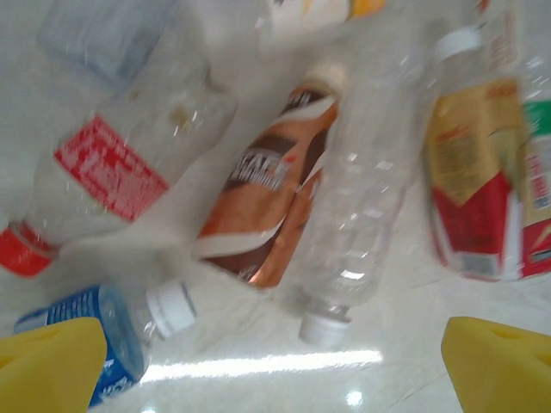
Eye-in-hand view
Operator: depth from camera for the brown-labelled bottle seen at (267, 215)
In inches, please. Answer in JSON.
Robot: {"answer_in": 7.6}
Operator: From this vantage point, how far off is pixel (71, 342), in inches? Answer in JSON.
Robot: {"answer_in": 3.1}
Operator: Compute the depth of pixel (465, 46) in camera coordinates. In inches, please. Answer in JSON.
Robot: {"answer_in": 9.5}
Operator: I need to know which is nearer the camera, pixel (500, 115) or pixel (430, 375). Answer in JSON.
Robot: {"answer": "pixel (500, 115)"}
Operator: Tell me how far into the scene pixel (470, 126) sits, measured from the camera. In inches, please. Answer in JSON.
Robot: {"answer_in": 9.1}
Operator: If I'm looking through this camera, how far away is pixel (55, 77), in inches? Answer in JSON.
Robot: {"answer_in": 8.8}
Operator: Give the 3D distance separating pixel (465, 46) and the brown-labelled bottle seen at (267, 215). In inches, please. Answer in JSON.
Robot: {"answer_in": 7.6}
